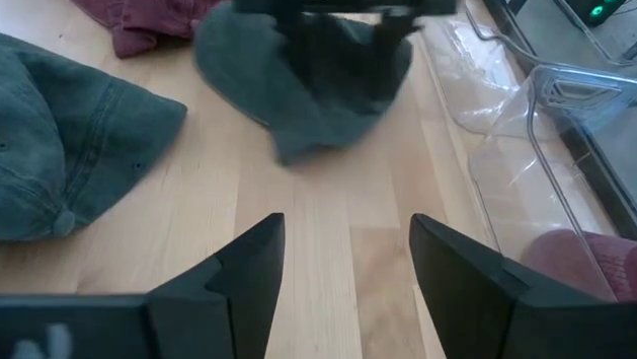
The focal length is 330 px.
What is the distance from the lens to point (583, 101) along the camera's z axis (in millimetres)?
320

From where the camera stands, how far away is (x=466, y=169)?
1.141 feet

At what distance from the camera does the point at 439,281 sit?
8.7 cm

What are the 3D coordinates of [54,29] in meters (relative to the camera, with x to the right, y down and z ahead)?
(-0.269, -0.152, 0.331)

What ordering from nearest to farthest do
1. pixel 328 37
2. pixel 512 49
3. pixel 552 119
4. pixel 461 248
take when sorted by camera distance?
pixel 461 248 → pixel 328 37 → pixel 552 119 → pixel 512 49

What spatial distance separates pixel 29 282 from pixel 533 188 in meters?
0.45

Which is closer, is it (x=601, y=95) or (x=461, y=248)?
(x=461, y=248)

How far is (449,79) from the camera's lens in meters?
0.42

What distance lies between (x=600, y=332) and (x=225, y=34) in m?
0.31

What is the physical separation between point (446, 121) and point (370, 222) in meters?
0.17

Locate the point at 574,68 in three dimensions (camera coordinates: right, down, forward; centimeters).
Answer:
(22.6, -9.8, 28.7)

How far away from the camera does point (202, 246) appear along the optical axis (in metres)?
0.25

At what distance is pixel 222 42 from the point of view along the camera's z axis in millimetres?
297

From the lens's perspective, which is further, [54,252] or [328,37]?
[328,37]

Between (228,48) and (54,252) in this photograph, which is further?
(228,48)

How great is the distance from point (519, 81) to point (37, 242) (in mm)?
557

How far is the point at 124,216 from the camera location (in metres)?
0.25

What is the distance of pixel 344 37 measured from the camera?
28.0 cm

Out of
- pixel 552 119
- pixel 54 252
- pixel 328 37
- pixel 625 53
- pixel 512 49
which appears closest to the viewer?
pixel 54 252

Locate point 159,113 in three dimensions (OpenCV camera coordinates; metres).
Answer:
(-0.134, -0.056, 0.276)

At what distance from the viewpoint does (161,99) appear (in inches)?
11.13

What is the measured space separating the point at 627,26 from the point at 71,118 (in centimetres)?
403.3

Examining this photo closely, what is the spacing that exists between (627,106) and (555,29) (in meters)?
0.29
